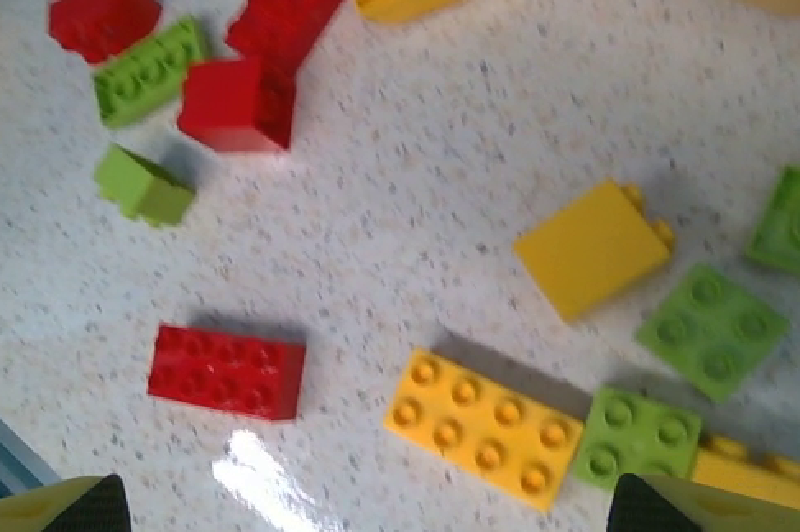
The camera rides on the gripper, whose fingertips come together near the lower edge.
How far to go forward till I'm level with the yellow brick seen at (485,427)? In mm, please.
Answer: 104 mm or so.
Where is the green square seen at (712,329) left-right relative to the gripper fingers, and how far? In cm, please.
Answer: Probably 10.6 cm to the right.
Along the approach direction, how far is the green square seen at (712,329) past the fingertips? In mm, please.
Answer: That'd be 100 mm.
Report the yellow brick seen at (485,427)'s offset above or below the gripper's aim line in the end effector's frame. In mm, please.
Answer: Move 72 mm down.
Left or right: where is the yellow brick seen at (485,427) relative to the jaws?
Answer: From what I can see, right.
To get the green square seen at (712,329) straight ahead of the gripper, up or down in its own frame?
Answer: Move down.
